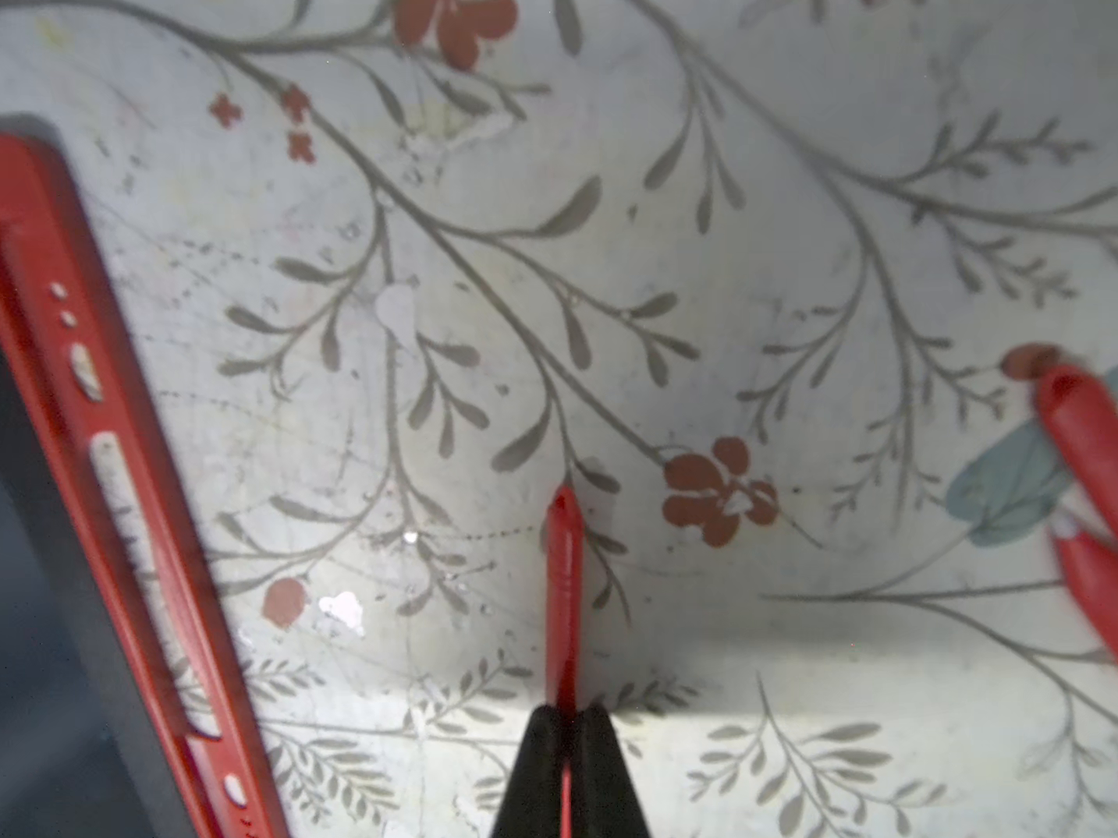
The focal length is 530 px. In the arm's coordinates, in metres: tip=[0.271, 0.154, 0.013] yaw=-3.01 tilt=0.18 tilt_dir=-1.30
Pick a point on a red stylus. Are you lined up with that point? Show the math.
Red stylus: at (1085, 425)
Where the gripper would land: (580, 737)
Error right in the picture ≈ 0.074 m
Error up in the picture ≈ 0.056 m
Picture right, in the arm's axes = (cos(yaw), sin(yaw)) = (cos(-3.01), sin(-3.01)) = (-0.991, -0.131)
Picture up, in the arm's axes = (-sin(yaw), cos(yaw)) = (0.131, -0.991)
Move = error right * picture right + error up * picture up = 0.074 * (-0.991, -0.131) + 0.056 * (0.131, -0.991) = (-0.066, -0.065) m
Target = tip + move = (0.271, 0.154) + (-0.066, -0.065) = (0.205, 0.089) m
Distance to move = sqrt((-0.066)^2 + (-0.065)^2) = 0.093 m
Lined up (within 0.02 m)? 0.093 >= 0.02, so no
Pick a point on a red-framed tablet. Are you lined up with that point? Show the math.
Red-framed tablet: at (40, 783)
Where the gripper would land: (580, 737)
Error right in the picture ≈ -0.109 m
Error up in the picture ≈ -0.018 m
Picture right, in the arm's axes = (cos(yaw), sin(yaw)) = (cos(-3.01), sin(-3.01)) = (-0.991, -0.131)
Picture up, in the arm's axes = (-sin(yaw), cos(yaw)) = (0.131, -0.991)
Move = error right * picture right + error up * picture up = -0.109 * (-0.991, -0.131) + (-0.018) * (0.131, -0.991) = (0.106, 0.032) m
Target = tip + move = (0.271, 0.154) + (0.106, 0.032) = (0.377, 0.186) m
Distance to move = sqrt(0.106^2 + 0.032^2) = 0.111 m
Lined up (within 0.02 m)? 0.111 >= 0.02, so no
